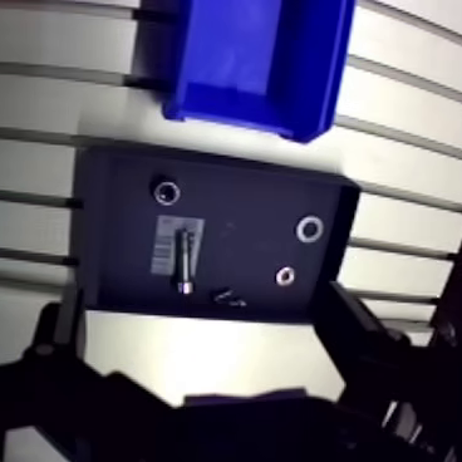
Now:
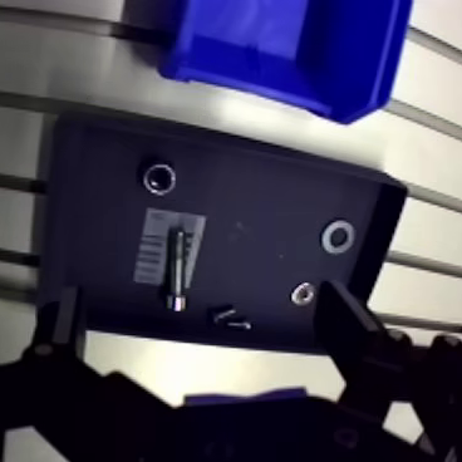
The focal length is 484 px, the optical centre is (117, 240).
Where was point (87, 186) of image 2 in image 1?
[111, 201]
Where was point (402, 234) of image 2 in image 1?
[361, 223]
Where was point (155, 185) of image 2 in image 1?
[163, 197]
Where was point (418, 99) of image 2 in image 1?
[368, 114]
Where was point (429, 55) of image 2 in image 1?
[375, 78]
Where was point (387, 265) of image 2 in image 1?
[350, 249]
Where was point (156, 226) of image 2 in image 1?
[165, 229]
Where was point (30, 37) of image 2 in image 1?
[62, 88]
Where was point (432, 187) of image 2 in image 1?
[387, 184]
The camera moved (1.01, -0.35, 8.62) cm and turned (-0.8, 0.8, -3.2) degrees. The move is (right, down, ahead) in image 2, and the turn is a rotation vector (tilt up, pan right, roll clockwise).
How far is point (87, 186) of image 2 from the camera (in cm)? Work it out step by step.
Same point in image 1: (111, 201)
Lens distortion: small
With the camera's turn undone = (111, 201) rotated by (0.8, -0.8, 3.2) degrees = (107, 194)
Parallax in x = 107 - 87 = 20 px
Pixels from centre = 107 - 117 = -10 px
Depth = (focal length × move right - pixels from centre × move ahead) / parallax = (484 × 1.01 - (-10) × 8.62) / 20 = (488.84 - (-86.2)) / 20 = 575.04 / 20 = 28.8 cm
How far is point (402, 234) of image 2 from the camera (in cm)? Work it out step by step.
Same point in image 1: (361, 223)
Lens distortion: too large to triangulate
Depth ≈ 29.5 cm
